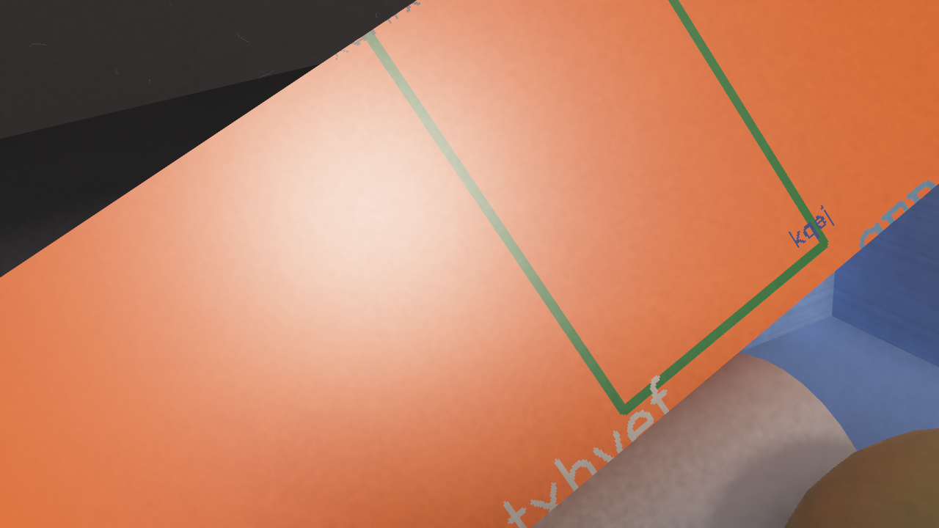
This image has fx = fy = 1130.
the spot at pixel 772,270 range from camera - 20.0 centimeters
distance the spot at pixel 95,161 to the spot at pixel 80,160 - 1.0 centimeters
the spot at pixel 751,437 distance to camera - 22.5 centimeters
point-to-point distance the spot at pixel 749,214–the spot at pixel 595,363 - 3.9 centimeters
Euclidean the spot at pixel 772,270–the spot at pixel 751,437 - 4.2 centimeters
